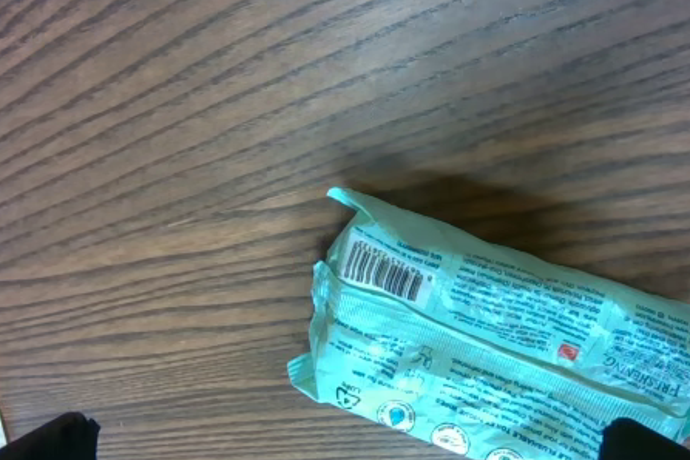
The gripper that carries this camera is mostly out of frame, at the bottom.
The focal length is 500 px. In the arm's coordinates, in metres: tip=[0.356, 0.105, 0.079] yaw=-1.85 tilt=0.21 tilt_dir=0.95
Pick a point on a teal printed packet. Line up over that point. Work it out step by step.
Teal printed packet: pixel (487, 348)
Going straight down, the gripper lands at: (400, 307)
Gap right in the image ~ 0.026 m
Gap up in the image ~ -0.008 m
Image right, in the arm's axes = (cos(yaw), sin(yaw)) = (cos(-1.85), sin(-1.85)) = (-0.276, -0.961)
Image up, in the arm's axes = (-sin(yaw), cos(yaw)) = (0.961, -0.276)
Move = gap right * image right + gap up * image up = 0.026 * (-0.276, -0.961) + (-0.008) * (0.961, -0.276) = (-0.015, -0.023) m
Goal = tip + move = (0.356, 0.105) + (-0.015, -0.023) = (0.341, 0.082) m
Length of the move = sqrt((-0.015)**2 + (-0.023)**2) = 0.027 m
Lined up already (within 0.02 m)? 0.027 >= 0.02, so no
